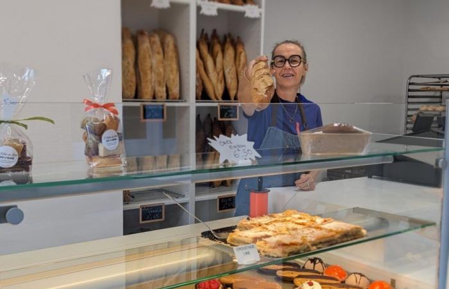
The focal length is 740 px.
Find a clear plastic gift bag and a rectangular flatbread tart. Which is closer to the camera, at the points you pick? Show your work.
Clear plastic gift bag: pixel (101, 124), depth ≈ 187.1 cm
Rectangular flatbread tart: pixel (292, 233), depth ≈ 213.6 cm
Compare the depths: 187.1 < 213.6
Answer: clear plastic gift bag
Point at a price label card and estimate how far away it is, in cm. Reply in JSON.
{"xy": [234, 148], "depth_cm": 207.0}
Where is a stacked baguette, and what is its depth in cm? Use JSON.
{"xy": [149, 65], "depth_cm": 368.6}
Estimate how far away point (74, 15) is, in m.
3.201
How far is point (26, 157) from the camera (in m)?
1.818
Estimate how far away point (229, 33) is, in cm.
423.8
